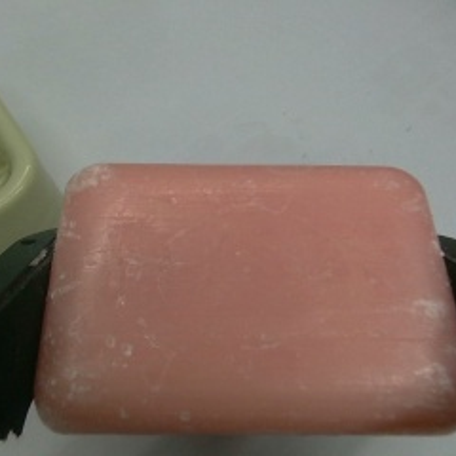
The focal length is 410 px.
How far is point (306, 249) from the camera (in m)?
0.075
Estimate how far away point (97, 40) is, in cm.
21.6
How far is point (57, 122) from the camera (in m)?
0.189
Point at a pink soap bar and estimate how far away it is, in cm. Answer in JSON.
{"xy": [251, 318], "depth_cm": 6.9}
